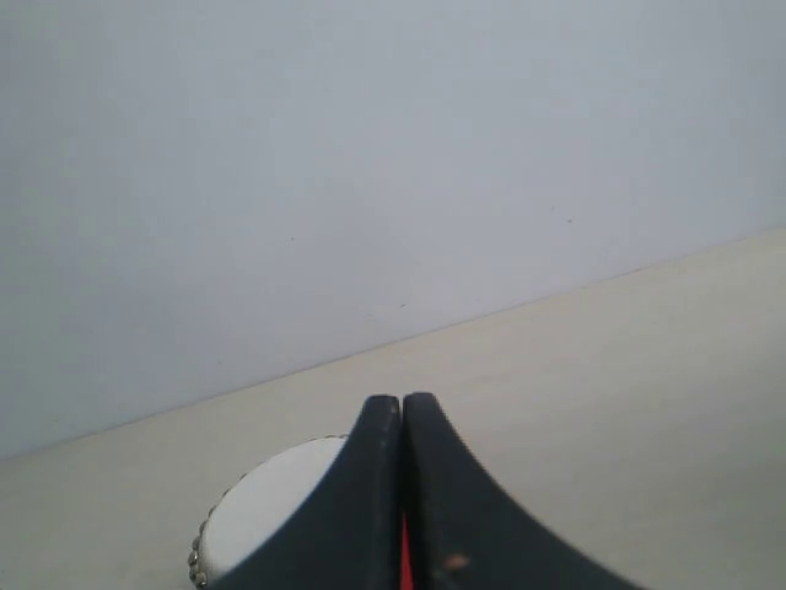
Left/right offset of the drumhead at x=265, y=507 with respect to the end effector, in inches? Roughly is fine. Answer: Approximately 3 in to the left.
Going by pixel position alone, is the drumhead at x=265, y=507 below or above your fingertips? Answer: In the frame, the drumhead at x=265, y=507 is below the fingertips.
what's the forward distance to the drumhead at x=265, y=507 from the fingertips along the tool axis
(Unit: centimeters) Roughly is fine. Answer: Approximately 16 cm.
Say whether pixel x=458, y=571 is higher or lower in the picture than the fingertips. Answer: In the picture, pixel x=458, y=571 appears lower than the fingertips.
